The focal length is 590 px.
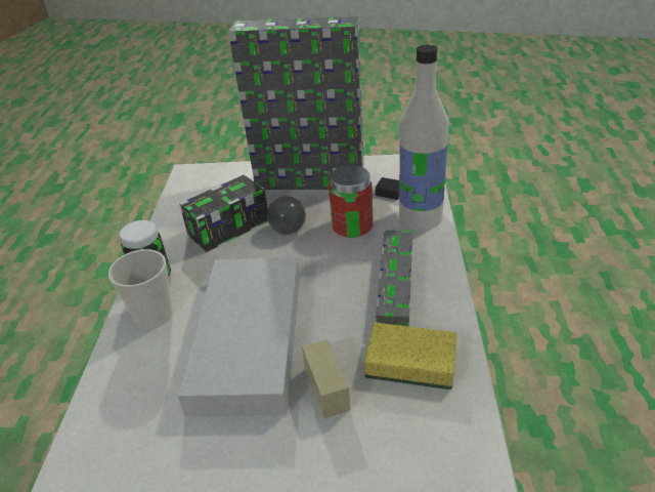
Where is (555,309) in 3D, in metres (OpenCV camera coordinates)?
(0.731, 0.202, 1.900)

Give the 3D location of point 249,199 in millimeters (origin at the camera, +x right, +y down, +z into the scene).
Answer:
(-134, -80, 1012)

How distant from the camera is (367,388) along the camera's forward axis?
0.763 metres

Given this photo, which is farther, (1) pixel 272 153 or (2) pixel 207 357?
(1) pixel 272 153

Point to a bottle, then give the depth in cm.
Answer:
(423, 149), 91.7 cm

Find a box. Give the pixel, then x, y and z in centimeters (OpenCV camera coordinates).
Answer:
(244, 340), at (-11.1, 12.6, 78.6)

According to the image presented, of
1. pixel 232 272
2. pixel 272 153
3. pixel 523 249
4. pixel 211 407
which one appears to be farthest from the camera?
pixel 523 249

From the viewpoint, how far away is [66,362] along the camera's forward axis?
1.866m

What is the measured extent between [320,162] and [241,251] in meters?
0.232

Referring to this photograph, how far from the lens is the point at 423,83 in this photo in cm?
87.5

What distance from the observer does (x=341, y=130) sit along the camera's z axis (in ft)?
3.450

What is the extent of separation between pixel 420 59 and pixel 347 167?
0.707 ft

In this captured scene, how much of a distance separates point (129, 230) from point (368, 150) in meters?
1.971

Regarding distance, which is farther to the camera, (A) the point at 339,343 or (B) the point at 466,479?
(A) the point at 339,343

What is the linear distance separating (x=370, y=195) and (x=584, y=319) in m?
1.190

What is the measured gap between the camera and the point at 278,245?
3.310ft

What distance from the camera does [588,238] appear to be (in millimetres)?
2163

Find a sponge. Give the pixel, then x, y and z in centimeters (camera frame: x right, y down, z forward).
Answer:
(410, 356), at (10.7, 14.1, 76.0)

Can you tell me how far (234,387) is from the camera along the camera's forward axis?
72.6 cm

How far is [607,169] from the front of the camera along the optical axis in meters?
2.506
